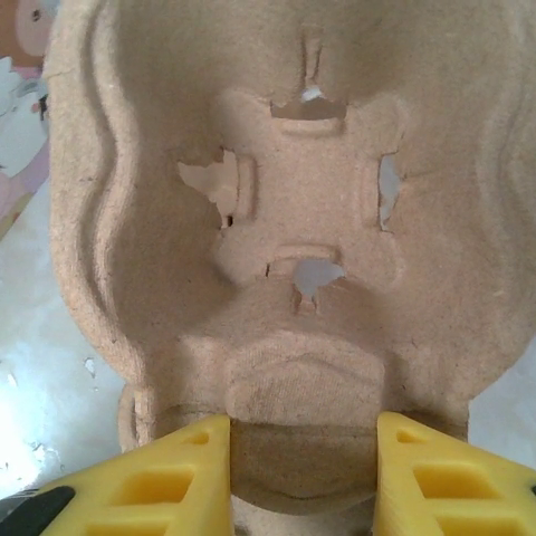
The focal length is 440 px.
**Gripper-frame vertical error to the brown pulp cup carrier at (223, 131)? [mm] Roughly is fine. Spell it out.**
Up: fifty-four millimetres.

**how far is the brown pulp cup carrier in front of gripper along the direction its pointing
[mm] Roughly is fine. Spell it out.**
Sixty-one millimetres.

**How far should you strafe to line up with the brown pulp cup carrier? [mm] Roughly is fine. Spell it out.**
Left: twenty-three millimetres.

